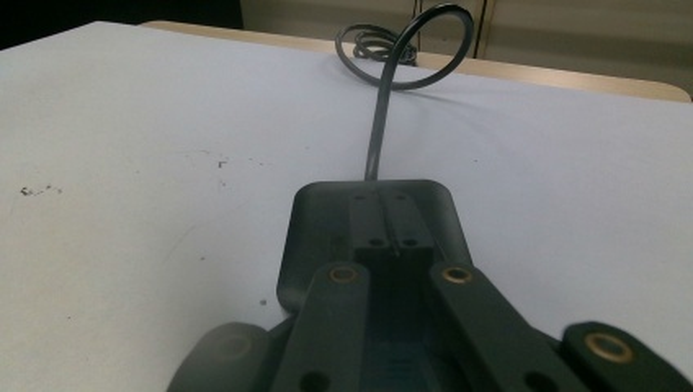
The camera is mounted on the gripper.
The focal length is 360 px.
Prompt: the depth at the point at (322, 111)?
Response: 30.6cm

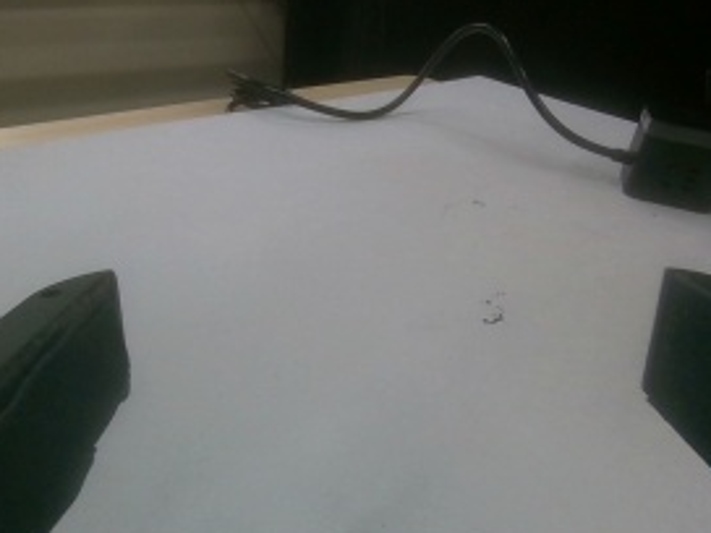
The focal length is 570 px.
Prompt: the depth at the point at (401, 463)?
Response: 18.6cm

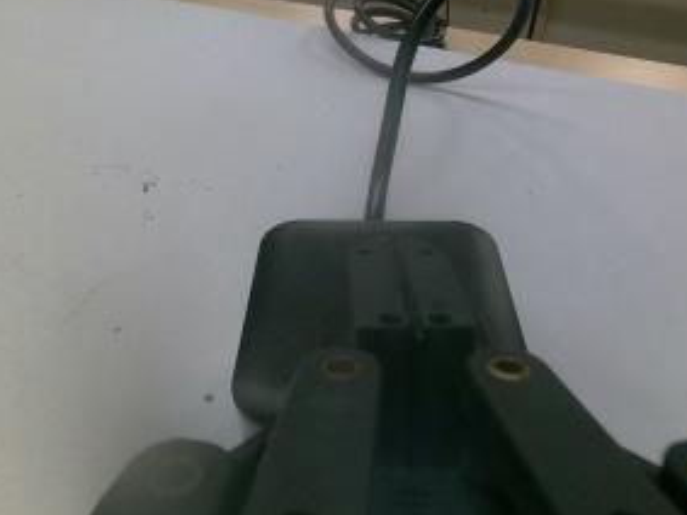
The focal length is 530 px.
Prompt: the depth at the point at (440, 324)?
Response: 7.9cm

